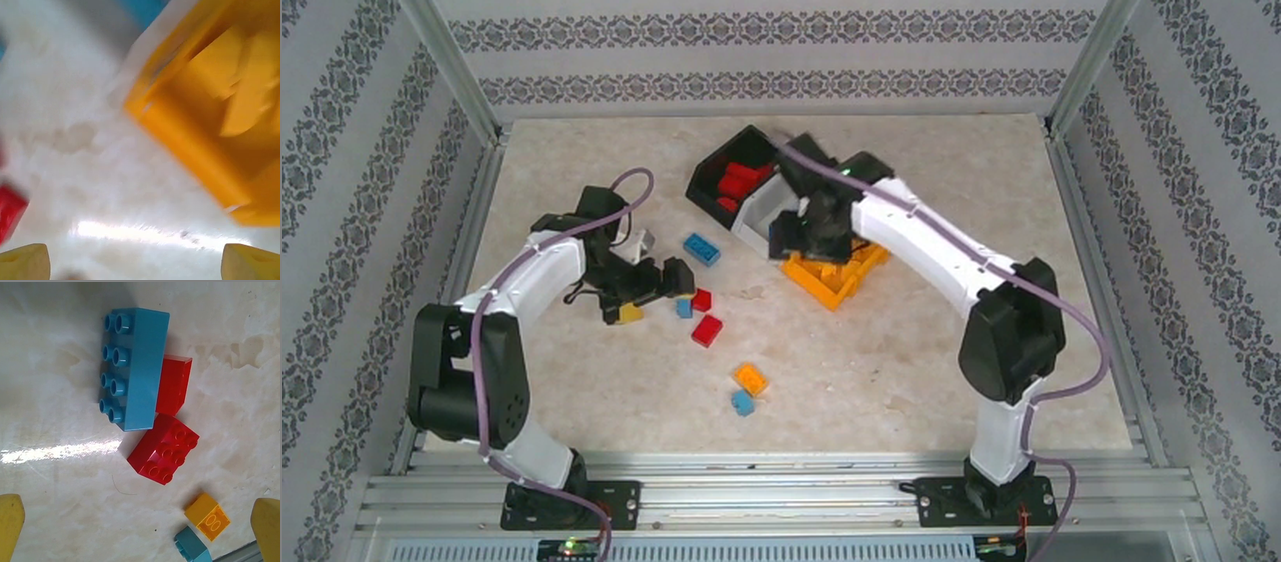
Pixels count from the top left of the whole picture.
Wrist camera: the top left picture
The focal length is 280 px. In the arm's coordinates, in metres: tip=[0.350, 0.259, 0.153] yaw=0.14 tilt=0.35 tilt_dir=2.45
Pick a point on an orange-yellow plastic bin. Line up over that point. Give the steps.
Orange-yellow plastic bin: at (191, 144)
Spot straight below the gripper: (176, 160)
Offset right in the image ~ 0.013 m
Offset up in the image ~ 0.020 m
Image right, in the arm's axes = (cos(yaw), sin(yaw)) = (cos(0.14), sin(0.14)) = (0.990, 0.140)
Image up, in the arm's axes = (-sin(yaw), cos(yaw)) = (-0.140, 0.990)
Move = offset right * image right + offset up * image up = 0.013 * (0.990, 0.140) + 0.020 * (-0.140, 0.990) = (0.010, 0.022) m
Goal = tip + move = (0.350, 0.259) + (0.010, 0.022) = (0.360, 0.281) m
Length of the move = sqrt(0.010**2 + 0.022**2) = 0.024 m
Lined up before the move (within 0.02 m)? 0.024 >= 0.02, so no
